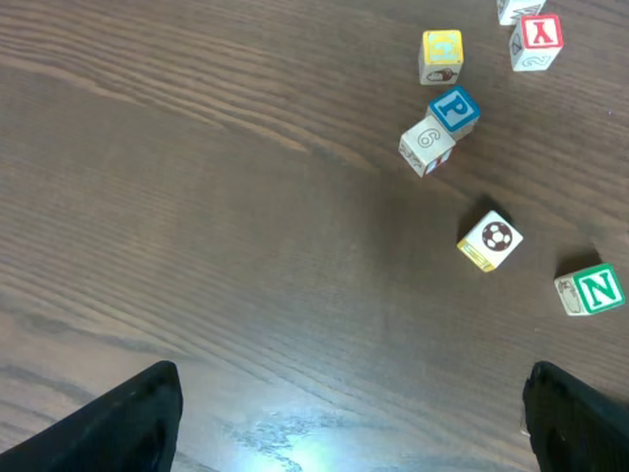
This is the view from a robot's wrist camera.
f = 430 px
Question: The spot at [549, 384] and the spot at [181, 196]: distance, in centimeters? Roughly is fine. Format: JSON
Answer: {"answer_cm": 33}

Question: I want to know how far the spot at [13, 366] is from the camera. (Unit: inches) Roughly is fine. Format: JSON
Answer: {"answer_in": 14}

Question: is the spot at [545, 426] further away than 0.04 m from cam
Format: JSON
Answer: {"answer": true}

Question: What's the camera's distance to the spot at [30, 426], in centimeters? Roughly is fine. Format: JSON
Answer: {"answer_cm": 34}

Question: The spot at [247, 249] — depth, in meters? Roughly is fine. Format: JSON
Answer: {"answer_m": 0.34}

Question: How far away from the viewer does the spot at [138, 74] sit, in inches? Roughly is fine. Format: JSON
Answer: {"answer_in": 15}

